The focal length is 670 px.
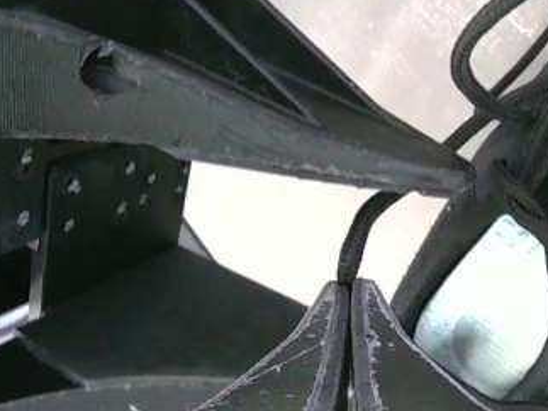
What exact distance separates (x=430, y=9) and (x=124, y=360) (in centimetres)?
22.4

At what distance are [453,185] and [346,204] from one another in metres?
0.21

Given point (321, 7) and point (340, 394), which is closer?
point (340, 394)

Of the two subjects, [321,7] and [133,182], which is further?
[321,7]

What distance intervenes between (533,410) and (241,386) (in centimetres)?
14.3

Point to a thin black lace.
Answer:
(365, 223)

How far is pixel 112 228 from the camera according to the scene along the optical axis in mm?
179

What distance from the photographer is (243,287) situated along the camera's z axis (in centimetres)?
19.1

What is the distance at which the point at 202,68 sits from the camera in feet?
0.49

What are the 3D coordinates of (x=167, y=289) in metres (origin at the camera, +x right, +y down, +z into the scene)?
(-0.028, 0.023, 0.185)

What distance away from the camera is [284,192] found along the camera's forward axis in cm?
39.0

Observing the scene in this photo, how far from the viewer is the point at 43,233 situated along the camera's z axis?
16.1cm

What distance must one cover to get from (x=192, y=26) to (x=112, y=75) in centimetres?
3.8

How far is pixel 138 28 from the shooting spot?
0.15 metres

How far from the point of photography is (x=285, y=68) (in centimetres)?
16.4

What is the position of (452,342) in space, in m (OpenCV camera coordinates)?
(0.070, 0.054, 0.255)

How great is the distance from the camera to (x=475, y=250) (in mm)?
213

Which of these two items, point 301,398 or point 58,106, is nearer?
point 301,398
